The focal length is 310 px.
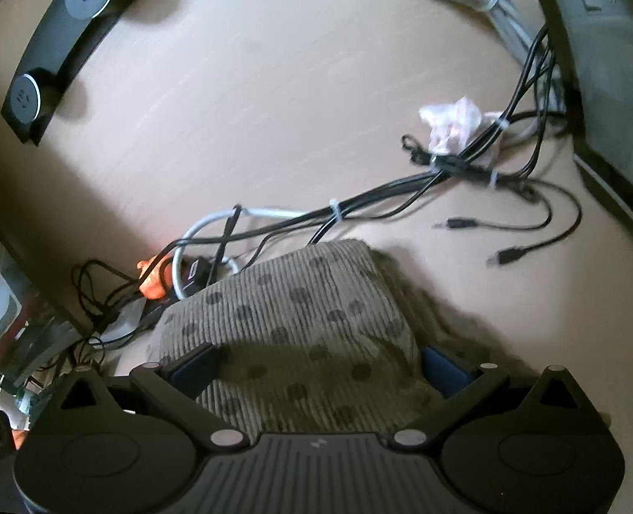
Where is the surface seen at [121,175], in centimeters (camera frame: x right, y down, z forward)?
(-21.6, -9.3, 29.2)

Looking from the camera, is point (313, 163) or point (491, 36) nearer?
point (491, 36)

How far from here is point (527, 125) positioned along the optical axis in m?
0.191

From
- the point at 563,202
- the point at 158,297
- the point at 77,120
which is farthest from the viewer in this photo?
the point at 158,297

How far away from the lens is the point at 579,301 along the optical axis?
125mm

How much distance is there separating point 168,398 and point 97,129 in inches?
12.62

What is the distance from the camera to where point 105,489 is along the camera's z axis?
3.3 centimetres

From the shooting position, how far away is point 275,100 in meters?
0.238

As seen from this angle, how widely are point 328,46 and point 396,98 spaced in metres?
0.068

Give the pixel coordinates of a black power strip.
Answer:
[51,61]

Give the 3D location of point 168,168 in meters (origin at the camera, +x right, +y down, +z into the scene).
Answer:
(-0.150, -0.091, 0.287)

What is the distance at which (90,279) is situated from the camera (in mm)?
412

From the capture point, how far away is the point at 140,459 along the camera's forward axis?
0.142ft

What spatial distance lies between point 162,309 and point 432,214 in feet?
1.006

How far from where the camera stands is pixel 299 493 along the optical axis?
0.041 metres

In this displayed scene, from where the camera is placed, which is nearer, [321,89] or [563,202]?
[563,202]

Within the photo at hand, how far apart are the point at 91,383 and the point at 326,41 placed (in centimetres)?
25.1

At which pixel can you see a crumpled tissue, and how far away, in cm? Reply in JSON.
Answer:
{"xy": [456, 120], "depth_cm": 20.5}

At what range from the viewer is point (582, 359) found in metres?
0.107
